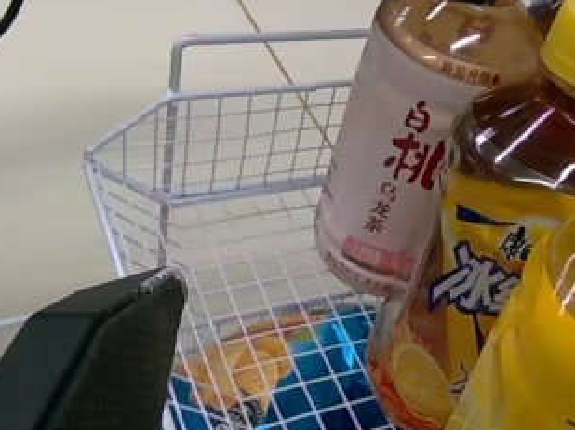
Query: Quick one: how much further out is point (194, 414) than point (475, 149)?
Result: 12.8 cm
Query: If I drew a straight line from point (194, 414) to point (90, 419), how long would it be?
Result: 25.9 cm
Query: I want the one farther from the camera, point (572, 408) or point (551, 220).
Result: point (551, 220)
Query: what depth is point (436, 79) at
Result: 21.8 cm
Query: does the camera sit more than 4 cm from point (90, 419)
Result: yep
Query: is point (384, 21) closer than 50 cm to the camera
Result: yep
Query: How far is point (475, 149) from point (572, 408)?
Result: 7.8 cm
